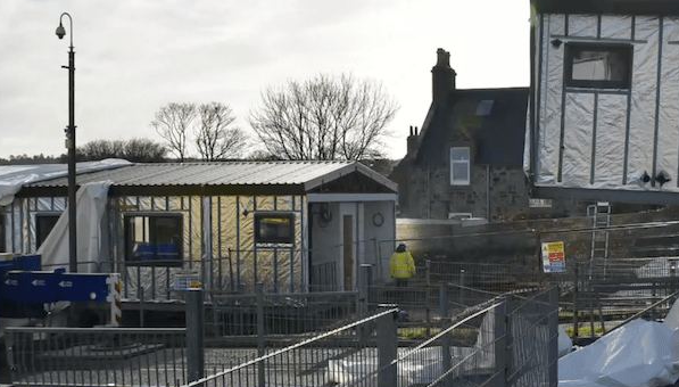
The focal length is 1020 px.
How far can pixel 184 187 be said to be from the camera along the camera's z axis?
25.0 m

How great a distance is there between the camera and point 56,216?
87.3ft

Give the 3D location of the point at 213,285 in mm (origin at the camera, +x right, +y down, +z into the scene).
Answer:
(-3048, 2210, 24455)

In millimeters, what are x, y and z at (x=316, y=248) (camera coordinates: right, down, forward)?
(-584, 1413, 26018)

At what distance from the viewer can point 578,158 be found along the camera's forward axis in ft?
51.6

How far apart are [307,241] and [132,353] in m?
11.8

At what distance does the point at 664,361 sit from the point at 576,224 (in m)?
22.4

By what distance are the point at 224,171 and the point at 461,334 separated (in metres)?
20.7

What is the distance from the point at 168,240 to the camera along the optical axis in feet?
83.5

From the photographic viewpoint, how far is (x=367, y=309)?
615 inches

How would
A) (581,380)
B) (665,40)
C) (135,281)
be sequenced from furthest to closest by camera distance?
(135,281) > (665,40) > (581,380)

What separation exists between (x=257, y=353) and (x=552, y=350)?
5.01m

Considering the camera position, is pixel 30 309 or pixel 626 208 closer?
pixel 30 309

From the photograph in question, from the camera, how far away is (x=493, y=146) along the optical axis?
175 feet

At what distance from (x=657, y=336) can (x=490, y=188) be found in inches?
1576

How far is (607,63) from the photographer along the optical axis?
1553 centimetres

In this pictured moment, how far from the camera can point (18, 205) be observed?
1067 inches

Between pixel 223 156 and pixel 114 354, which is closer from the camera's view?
pixel 114 354

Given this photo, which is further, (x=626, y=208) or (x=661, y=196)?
(x=626, y=208)

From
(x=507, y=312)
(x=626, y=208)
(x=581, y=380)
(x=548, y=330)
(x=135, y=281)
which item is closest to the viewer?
(x=507, y=312)

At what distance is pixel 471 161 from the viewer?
53471mm

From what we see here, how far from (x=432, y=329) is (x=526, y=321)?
7517mm

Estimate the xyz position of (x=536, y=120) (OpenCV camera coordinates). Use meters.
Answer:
(3.00, -1.12, 15.69)
